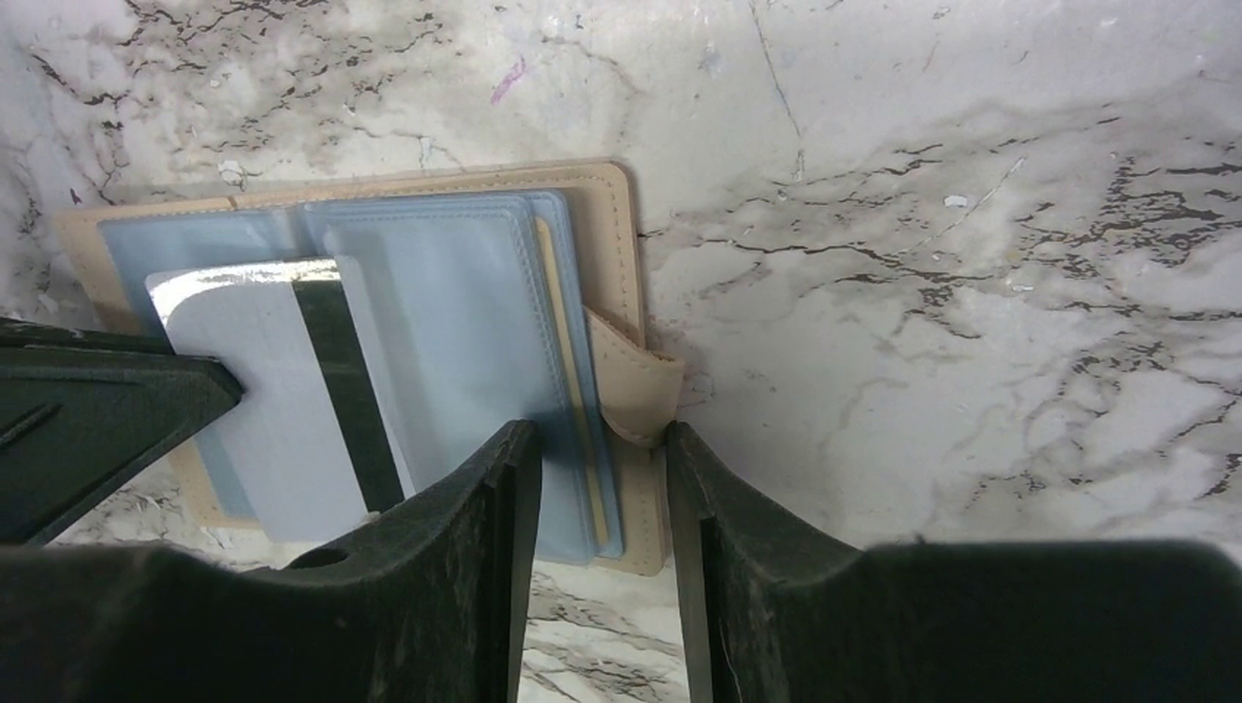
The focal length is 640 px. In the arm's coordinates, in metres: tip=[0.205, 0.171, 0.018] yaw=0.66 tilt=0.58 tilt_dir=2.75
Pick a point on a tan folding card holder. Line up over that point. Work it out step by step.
Tan folding card holder: pixel (636, 374)
Spot straight below the gripper: (602, 435)
Error right in the image ≈ 0.008 m
Error up in the image ≈ 0.017 m
Image right, in the arm's axes = (cos(yaw), sin(yaw)) = (cos(0.66), sin(0.66)) = (0.790, 0.613)
Image up, in the arm's axes = (-sin(yaw), cos(yaw)) = (-0.613, 0.790)
Move = error right × image right + error up × image up = 0.008 × (0.790, 0.613) + 0.017 × (-0.613, 0.790) = (-0.004, 0.018) m
Goal = tip + move = (0.205, 0.171) + (-0.004, 0.018) = (0.201, 0.189) m
Distance to move = √((-0.004)² + 0.018²) = 0.018 m
Lined up to begin with (within 0.02 m)? 0.018 < 0.02, so yes
